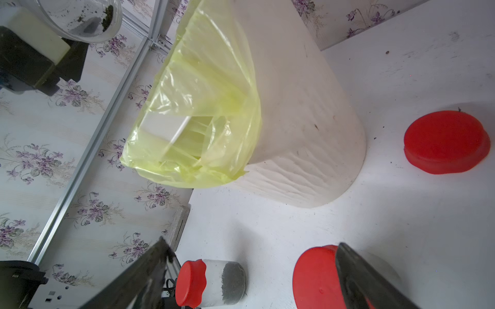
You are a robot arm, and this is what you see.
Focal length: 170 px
Moving forward 7 centimeters along where it's aimed, does the hand stay short of the loose red cap? Yes or no?
yes
Should the TCP slide left or right to align with the loose red cap?
right
by how far is the loose red cap above or below the gripper axis in the wrist cam image
up: 0.9 centimeters
